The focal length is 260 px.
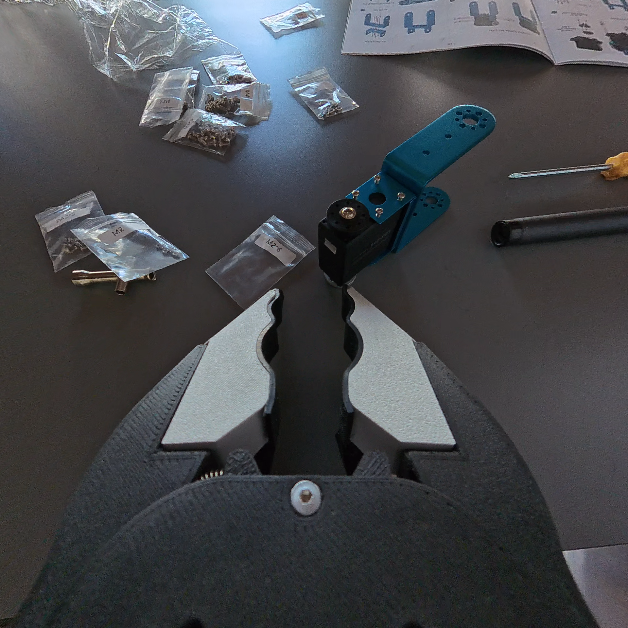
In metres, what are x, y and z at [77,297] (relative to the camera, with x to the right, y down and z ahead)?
(-0.146, -0.010, 0.162)

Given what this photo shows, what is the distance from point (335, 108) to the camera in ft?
0.764

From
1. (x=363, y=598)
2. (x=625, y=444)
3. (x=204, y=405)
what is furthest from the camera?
(x=625, y=444)

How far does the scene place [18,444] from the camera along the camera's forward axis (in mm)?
130

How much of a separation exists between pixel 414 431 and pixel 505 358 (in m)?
0.112

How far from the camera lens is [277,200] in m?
0.192

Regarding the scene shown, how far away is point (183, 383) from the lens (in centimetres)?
7.9

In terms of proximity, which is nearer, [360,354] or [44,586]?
[44,586]

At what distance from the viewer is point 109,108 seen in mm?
238

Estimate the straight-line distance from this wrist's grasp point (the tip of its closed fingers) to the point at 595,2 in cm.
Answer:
48.3

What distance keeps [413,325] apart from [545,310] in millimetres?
79

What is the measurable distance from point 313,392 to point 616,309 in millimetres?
183

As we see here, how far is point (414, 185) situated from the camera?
12.5 centimetres

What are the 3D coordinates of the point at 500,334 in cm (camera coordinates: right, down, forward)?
(10.6, 1.1, 15.0)

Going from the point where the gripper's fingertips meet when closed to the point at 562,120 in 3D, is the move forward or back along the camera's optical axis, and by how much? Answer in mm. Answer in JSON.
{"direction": "forward", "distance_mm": 68}

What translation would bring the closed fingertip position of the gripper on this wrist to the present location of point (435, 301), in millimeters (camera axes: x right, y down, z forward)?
(74, 7, 6)

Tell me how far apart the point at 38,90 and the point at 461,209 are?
39.7cm

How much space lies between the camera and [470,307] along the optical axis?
15.6 cm

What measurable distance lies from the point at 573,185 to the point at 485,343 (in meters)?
0.151

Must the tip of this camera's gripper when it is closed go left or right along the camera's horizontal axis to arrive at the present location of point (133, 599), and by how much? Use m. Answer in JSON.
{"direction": "left", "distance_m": 0.026}

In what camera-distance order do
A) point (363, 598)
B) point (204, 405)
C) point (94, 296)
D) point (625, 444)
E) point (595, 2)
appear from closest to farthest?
point (363, 598) < point (204, 405) < point (625, 444) < point (94, 296) < point (595, 2)

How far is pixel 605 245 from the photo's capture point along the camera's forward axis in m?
0.171

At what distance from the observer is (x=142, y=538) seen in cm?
4.5

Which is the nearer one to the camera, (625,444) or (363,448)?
(363,448)

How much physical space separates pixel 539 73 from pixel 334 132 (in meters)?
0.211

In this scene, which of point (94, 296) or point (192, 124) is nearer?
point (94, 296)

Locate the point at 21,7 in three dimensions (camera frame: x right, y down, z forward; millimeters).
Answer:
(-350, -366, 315)
